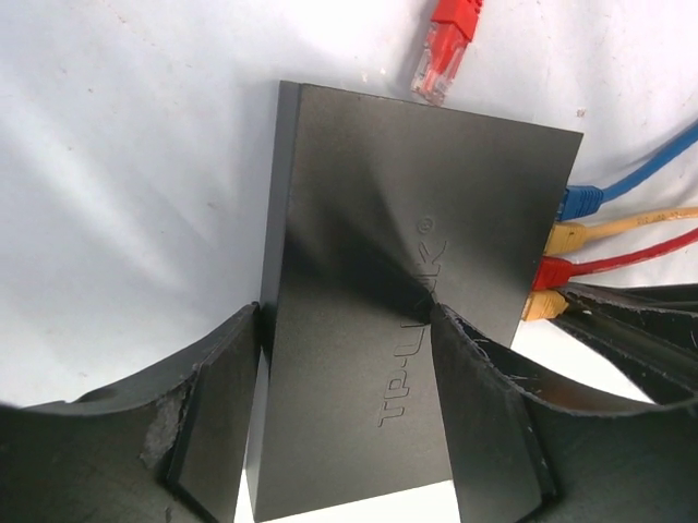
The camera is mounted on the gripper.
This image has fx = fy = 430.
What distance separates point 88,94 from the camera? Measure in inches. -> 4.2in
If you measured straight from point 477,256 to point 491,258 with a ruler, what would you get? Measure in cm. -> 0.7cm
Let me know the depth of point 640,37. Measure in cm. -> 16.3cm
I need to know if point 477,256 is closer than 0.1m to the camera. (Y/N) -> N
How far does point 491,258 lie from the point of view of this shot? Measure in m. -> 0.152m
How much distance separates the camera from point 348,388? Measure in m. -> 0.152m
